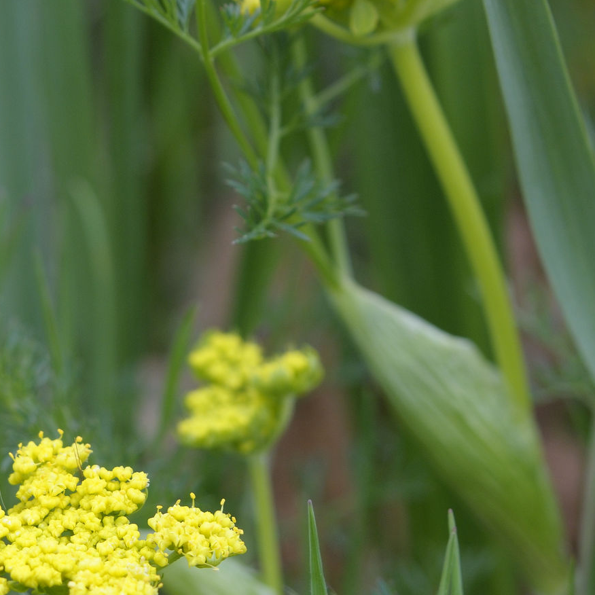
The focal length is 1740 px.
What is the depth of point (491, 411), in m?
0.26
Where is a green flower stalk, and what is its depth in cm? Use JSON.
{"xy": [257, 430], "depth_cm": 24.6}
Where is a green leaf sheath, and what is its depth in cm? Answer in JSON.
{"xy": [464, 430], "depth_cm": 25.9}
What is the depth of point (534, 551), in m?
0.27
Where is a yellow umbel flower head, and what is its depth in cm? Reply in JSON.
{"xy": [68, 538], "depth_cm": 19.9}
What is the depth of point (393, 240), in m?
0.31
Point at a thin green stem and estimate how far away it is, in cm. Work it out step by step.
Location: (464, 212)
Edge pixels: (401, 34), (530, 410)
Span in pixels = sqrt((530 - 401)^2 + (410 - 34)^2) = 398 px
Physical span ≈ 5.7 cm
Distance from the camera = focal length * physical span / span in pixels = 1740 * 5.7 / 398 = 24.9 cm
